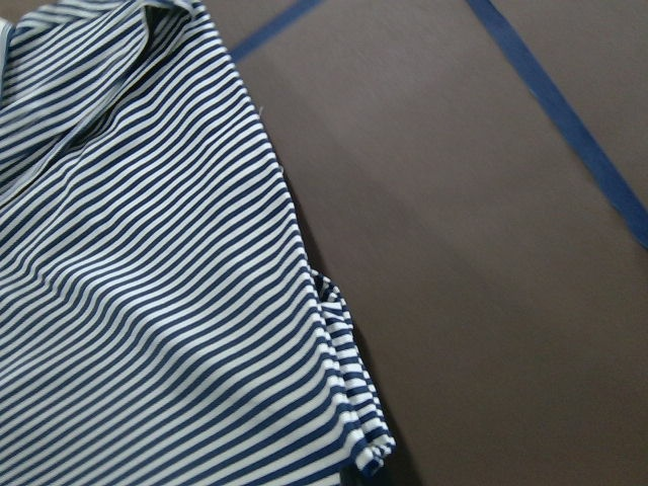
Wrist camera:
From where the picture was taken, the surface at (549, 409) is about 0.197 meters away.
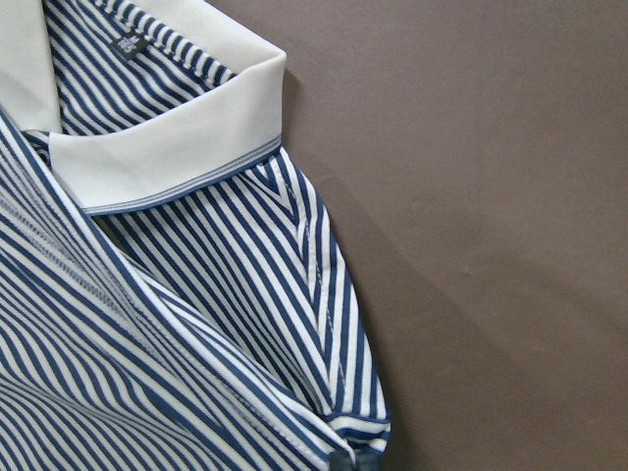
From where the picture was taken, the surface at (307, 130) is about 0.206 meters away.
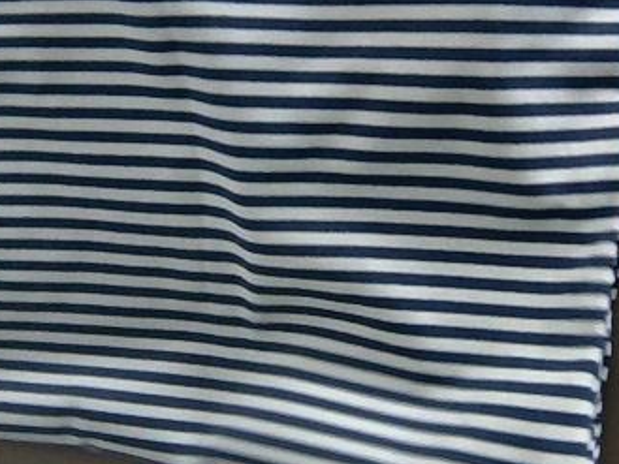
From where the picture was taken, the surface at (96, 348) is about 0.271 meters away.
